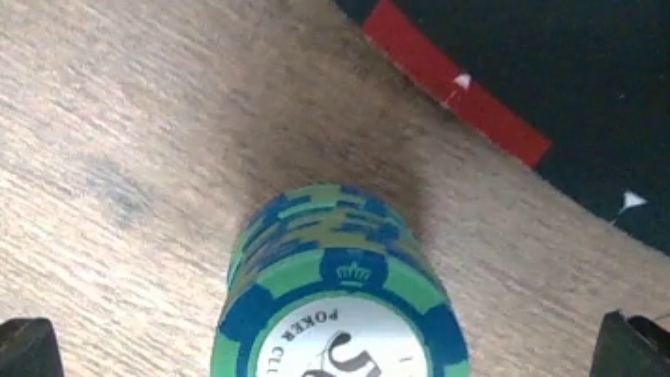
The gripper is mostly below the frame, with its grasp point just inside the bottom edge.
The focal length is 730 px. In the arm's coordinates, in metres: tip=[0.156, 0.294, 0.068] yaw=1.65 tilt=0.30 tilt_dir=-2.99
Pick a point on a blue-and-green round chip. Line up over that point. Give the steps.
Blue-and-green round chip: at (342, 359)
Spot straight below the gripper: (329, 315)
Error right in the image ≈ 0.002 m
Error up in the image ≈ -0.007 m
Image right, in the arm's axes = (cos(yaw), sin(yaw)) = (cos(1.65), sin(1.65)) = (-0.079, 0.997)
Image up, in the arm's axes = (-sin(yaw), cos(yaw)) = (-0.997, -0.079)
Move = error right · image right + error up · image up = 0.002 · (-0.079, 0.997) + (-0.007) · (-0.997, -0.079) = (0.007, 0.003) m
Goal = tip + move = (0.156, 0.294) + (0.007, 0.003) = (0.163, 0.297) m
Length of the move = √(0.007² + 0.003²) = 0.008 m
Already lined up (within 0.02 m)? 0.008 < 0.02, so yes
